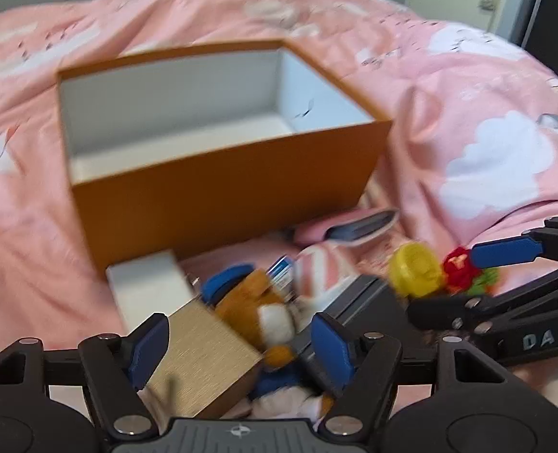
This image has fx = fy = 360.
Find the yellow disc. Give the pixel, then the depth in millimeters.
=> (417, 268), 288 mm
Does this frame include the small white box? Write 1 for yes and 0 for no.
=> 1
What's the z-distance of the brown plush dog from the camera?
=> 240 mm
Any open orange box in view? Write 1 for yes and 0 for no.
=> 1
